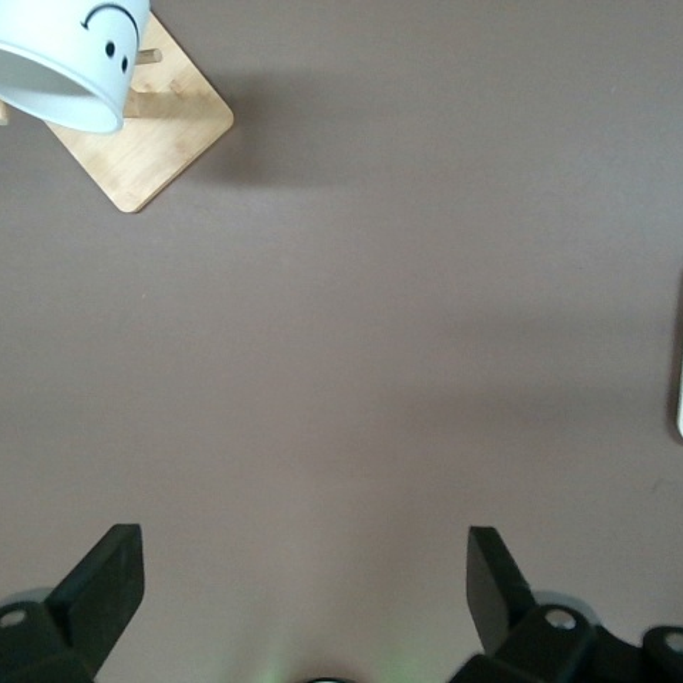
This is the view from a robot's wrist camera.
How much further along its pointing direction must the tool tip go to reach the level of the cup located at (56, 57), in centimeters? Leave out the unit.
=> 14.5
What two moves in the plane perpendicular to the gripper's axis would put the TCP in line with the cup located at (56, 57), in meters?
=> 0.142 left and 0.205 up
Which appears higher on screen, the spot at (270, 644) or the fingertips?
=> the fingertips
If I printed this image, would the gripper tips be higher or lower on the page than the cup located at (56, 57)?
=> lower
